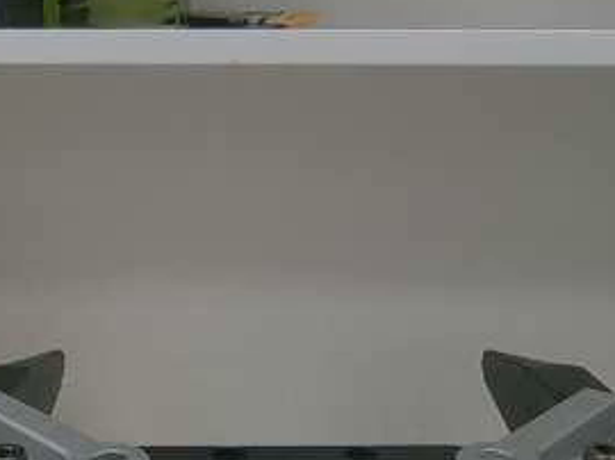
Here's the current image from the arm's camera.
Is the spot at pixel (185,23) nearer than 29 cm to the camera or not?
no
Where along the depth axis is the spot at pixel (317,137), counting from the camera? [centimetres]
71.5 cm
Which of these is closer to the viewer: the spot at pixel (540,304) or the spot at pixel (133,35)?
the spot at pixel (133,35)
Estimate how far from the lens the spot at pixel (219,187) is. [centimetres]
72.1 cm
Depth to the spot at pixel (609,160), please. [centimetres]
72.7 cm
